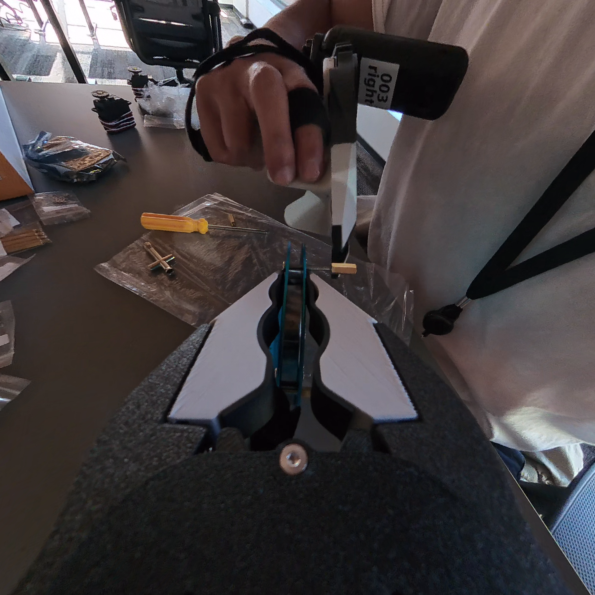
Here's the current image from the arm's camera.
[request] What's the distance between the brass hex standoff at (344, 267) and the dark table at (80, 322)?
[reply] 0.229 m
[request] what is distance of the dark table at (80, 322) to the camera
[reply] 0.217 m
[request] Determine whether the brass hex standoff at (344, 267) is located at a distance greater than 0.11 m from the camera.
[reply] Yes
